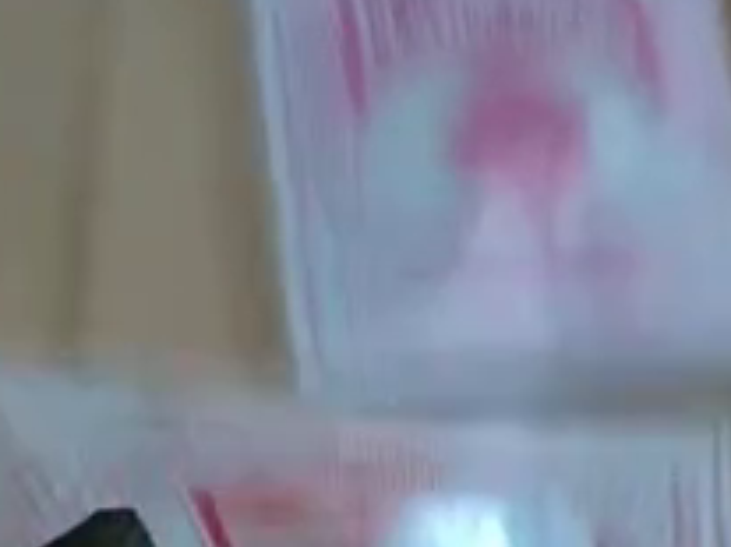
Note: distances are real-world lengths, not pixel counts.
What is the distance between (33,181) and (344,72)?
45mm

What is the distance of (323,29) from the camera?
15.5 centimetres

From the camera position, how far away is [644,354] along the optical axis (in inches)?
5.58

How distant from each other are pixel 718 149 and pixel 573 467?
0.051 m

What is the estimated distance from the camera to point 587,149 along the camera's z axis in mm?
153

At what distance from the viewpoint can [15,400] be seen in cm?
12.6

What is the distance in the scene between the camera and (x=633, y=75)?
0.160 metres

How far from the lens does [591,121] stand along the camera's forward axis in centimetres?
15.5

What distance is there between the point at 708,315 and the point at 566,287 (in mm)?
18

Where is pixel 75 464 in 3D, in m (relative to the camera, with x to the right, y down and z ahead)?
(-0.032, 0.021, 0.124)

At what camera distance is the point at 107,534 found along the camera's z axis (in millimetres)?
99

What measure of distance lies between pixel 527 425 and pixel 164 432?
0.042 metres

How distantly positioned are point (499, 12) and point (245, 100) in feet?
0.126

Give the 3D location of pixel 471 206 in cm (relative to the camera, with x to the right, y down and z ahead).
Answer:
(1.3, -0.8, 14.7)

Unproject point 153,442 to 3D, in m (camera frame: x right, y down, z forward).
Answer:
(-0.023, 0.019, 0.126)

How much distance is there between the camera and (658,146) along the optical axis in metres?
0.155

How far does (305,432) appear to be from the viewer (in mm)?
130

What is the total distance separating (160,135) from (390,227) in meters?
0.041
